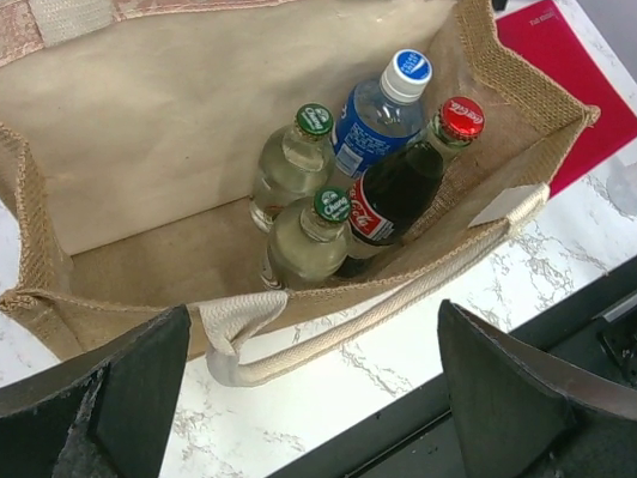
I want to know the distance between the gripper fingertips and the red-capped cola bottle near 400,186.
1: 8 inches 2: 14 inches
1: 8 inches
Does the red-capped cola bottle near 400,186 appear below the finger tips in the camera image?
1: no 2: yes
1: no
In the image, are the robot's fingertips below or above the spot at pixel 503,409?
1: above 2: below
1: above
